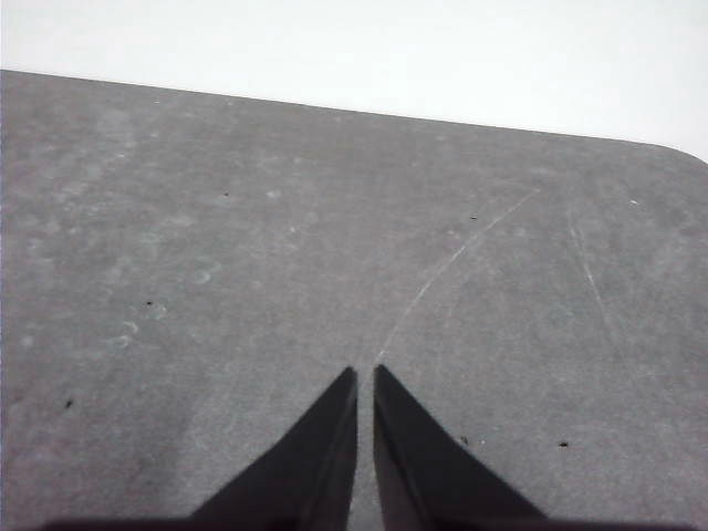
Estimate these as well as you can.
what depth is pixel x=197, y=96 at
It's about 65.1 cm away.
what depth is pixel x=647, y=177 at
It's about 60.4 cm away.
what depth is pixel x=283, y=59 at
It's about 62.2 cm away.
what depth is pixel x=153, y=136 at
It's about 52.4 cm away.
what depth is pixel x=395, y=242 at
It's about 40.6 cm away.
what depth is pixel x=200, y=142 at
It's about 52.8 cm away.
